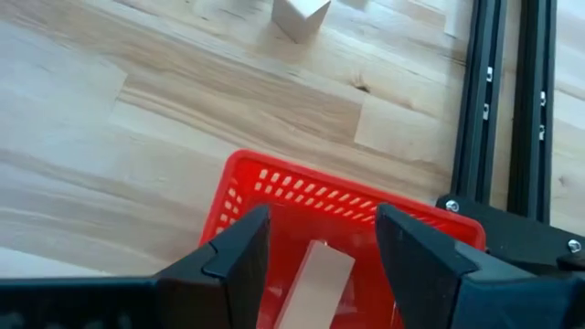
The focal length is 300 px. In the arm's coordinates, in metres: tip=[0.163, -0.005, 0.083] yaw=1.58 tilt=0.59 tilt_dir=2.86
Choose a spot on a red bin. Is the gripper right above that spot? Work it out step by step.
Red bin: pixel (273, 186)
Spot straight below the gripper: (288, 220)
Offset right in the picture: about -0.013 m
Offset up in the picture: about 0.020 m
Picture right, in the arm's axes = (cos(yaw), sin(yaw)) = (cos(1.58), sin(1.58)) = (-0.009, 1.000)
Picture up, in the arm's axes = (-sin(yaw), cos(yaw)) = (-1.000, -0.009)
Move = offset right * picture right + offset up * picture up = -0.013 * (-0.009, 1.000) + 0.020 * (-1.000, -0.009) = (-0.020, -0.013) m
Target = tip + move = (0.163, -0.005) + (-0.020, -0.013) = (0.143, -0.018) m
Distance to move = sqrt((-0.020)^2 + (-0.013)^2) = 0.024 m
Lined up (within 0.02 m)? 0.024 >= 0.02, so no
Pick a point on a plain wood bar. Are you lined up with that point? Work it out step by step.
Plain wood bar: pixel (314, 283)
Spot straight below the gripper: (288, 220)
Offset right in the picture: about 0.015 m
Offset up in the picture: about -0.038 m
Picture right, in the arm's axes = (cos(yaw), sin(yaw)) = (cos(1.58), sin(1.58)) = (-0.009, 1.000)
Picture up, in the arm's axes = (-sin(yaw), cos(yaw)) = (-1.000, -0.009)
Move = offset right * picture right + offset up * picture up = 0.015 * (-0.009, 1.000) + (-0.038) * (-1.000, -0.009) = (0.038, 0.015) m
Target = tip + move = (0.163, -0.005) + (0.038, 0.015) = (0.201, 0.010) m
Distance to move = sqrt(0.038^2 + 0.015^2) = 0.041 m
Lined up (within 0.02 m)? 0.041 >= 0.02, so no
